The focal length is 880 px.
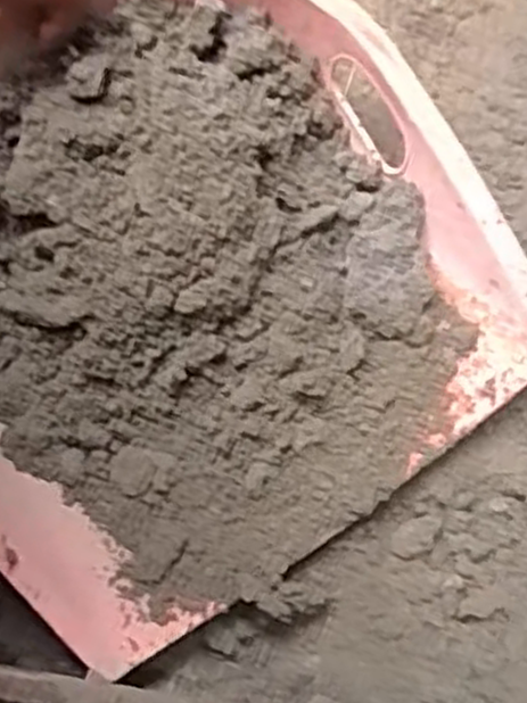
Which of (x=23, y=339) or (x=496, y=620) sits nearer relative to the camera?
(x=496, y=620)

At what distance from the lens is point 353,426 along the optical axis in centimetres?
60.7

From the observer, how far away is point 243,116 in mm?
617

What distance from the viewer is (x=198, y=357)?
1.984 feet

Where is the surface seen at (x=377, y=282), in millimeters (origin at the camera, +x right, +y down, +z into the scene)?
(80, -46, 614)

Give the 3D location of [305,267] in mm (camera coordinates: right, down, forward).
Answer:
(31, -58, 631)

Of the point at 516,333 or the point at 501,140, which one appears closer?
the point at 516,333

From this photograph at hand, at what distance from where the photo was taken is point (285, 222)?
0.636 meters

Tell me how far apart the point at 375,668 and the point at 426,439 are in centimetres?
15.8

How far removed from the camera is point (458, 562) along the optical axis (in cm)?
58.7

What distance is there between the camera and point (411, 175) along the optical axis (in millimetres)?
619

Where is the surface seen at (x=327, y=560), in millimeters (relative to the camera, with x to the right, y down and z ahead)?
(46, 149, 611)

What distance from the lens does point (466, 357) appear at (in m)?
0.604

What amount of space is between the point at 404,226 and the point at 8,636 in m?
0.400

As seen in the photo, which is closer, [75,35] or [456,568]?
[456,568]

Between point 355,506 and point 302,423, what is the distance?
6.8 centimetres

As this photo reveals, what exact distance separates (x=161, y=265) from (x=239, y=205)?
67 mm

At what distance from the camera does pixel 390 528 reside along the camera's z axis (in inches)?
24.02

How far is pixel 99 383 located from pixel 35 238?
0.367 feet

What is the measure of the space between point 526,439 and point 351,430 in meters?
0.123

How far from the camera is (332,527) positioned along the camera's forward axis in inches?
23.01
